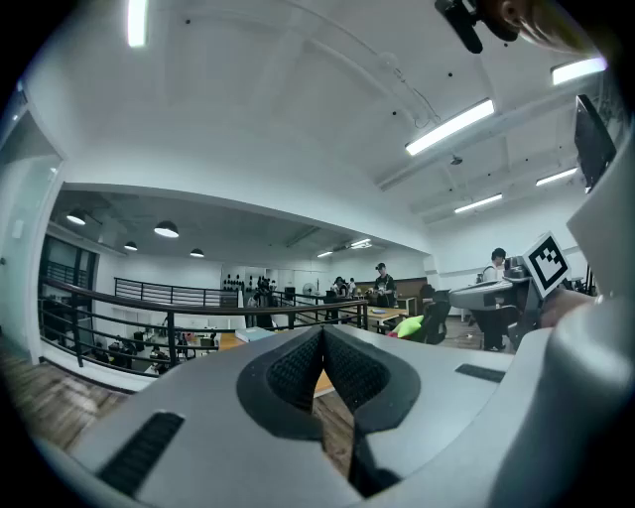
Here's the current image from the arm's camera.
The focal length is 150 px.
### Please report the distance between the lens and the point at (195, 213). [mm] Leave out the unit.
3857

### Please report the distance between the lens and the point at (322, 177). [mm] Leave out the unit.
2258

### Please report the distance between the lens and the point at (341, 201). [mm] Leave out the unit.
2382

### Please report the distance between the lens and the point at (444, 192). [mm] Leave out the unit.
3103

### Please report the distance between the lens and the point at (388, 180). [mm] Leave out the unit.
2885

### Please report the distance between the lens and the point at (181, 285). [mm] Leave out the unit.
4764

